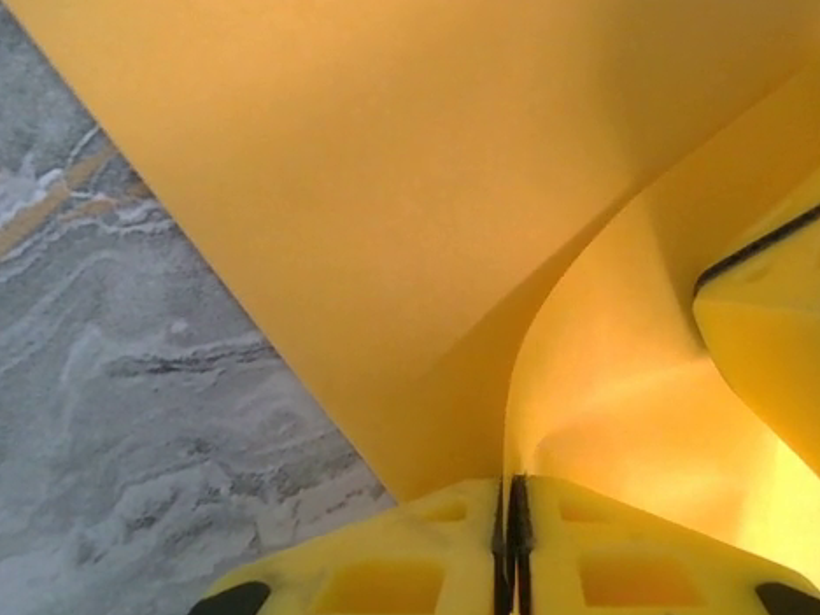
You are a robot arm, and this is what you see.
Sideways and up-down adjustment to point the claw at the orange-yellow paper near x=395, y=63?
0.015 m to the left; 0.057 m up

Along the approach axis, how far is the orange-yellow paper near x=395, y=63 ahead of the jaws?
0.016 m

